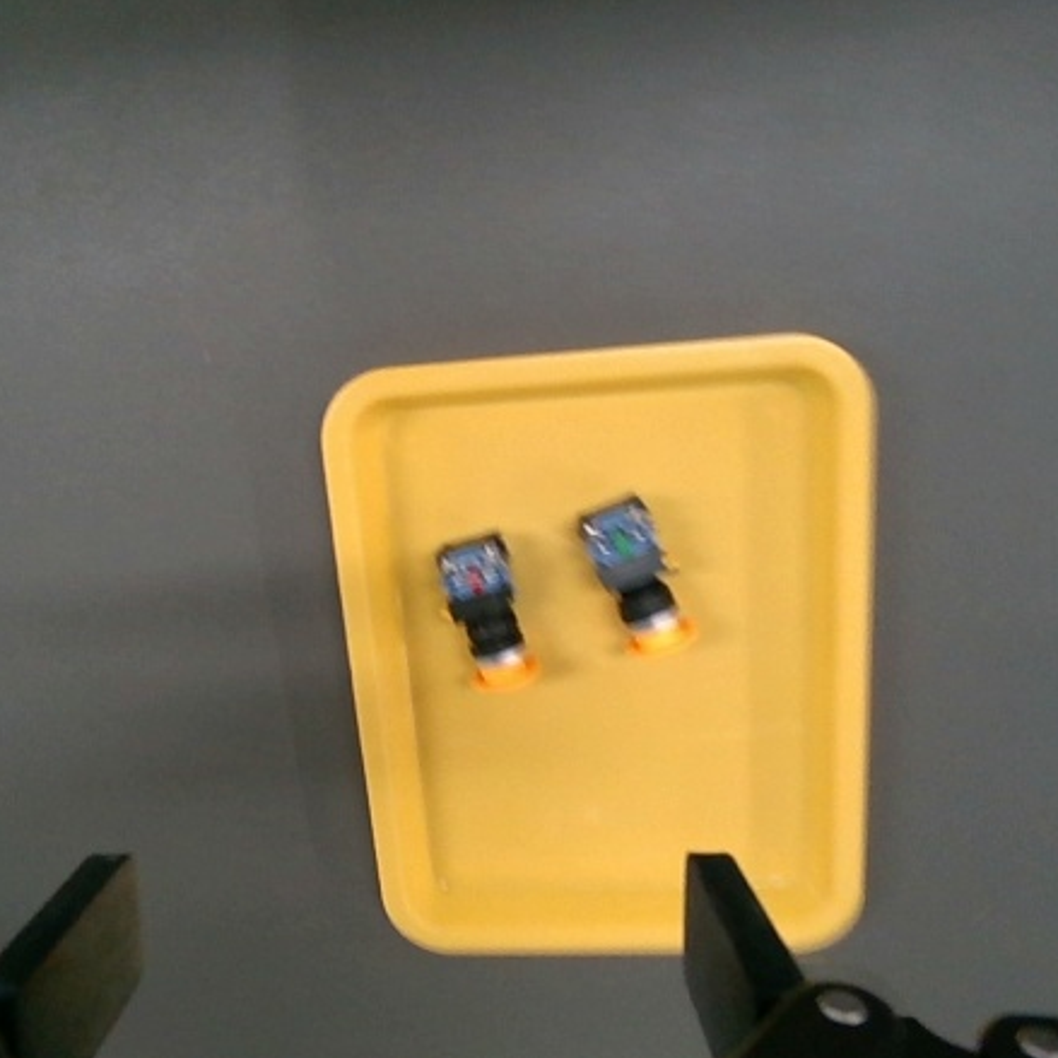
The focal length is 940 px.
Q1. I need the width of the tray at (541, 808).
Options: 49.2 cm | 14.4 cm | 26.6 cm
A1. 26.6 cm

